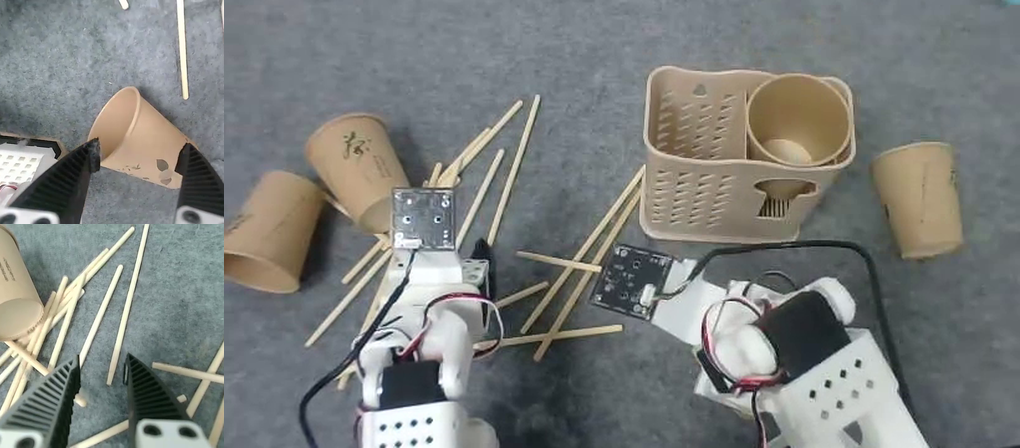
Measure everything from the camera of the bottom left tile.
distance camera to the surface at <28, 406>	88 mm
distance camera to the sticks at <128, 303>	204 mm
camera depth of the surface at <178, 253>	230 mm
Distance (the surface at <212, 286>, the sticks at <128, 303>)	84 mm
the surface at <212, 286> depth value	211 mm
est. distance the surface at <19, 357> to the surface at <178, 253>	192 mm
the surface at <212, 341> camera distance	188 mm
